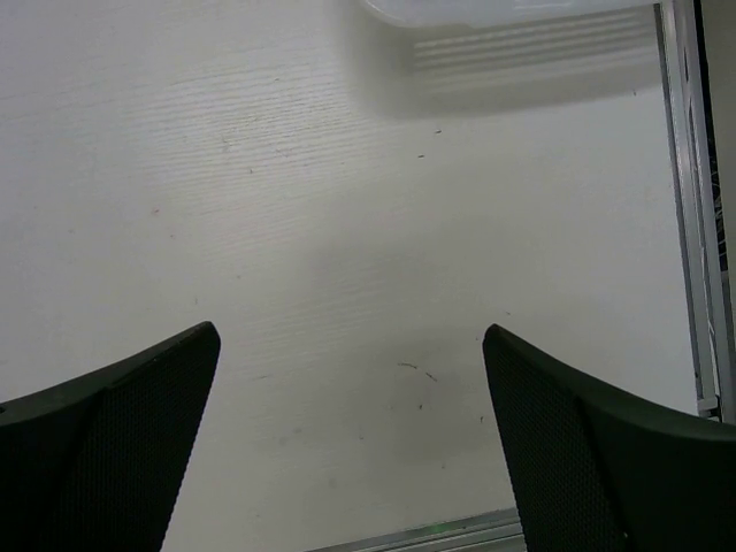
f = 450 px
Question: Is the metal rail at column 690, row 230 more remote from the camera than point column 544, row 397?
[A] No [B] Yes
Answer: B

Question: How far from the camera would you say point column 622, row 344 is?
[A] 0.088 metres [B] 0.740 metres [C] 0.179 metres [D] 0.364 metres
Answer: D

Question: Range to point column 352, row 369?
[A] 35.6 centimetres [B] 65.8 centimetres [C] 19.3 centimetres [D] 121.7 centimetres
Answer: A

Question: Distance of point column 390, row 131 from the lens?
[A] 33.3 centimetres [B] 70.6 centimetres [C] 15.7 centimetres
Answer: A

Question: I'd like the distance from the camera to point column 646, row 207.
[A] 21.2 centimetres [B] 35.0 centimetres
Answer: B

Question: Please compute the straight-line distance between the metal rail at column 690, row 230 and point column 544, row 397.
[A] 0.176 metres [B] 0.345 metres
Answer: B

